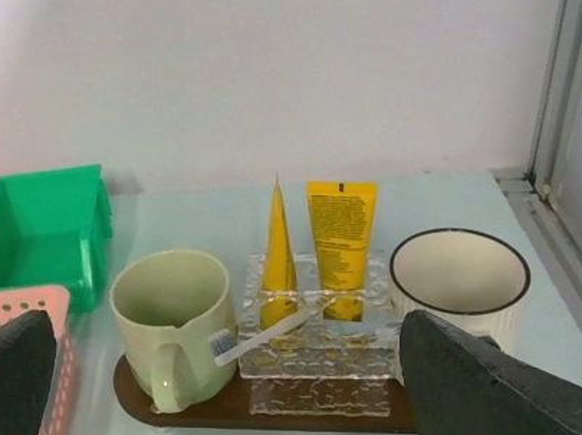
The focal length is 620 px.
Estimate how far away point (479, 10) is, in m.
0.665
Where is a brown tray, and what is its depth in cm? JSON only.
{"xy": [223, 414], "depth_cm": 45.7}
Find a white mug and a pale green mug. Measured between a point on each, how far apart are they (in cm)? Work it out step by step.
White mug: pixel (460, 272), depth ≈ 44.5 cm
Pale green mug: pixel (173, 306), depth ≈ 48.8 cm
Offset in the image plane ≈ 21.3 cm
Depth offset = 48.8 - 44.5 = 4.3 cm
Distance = sqrt(offset in the image plane^2 + depth offset^2) = sqrt(21.3^2 + 4.3^2) = 21.7 cm
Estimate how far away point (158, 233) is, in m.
0.701
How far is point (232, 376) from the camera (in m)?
0.475
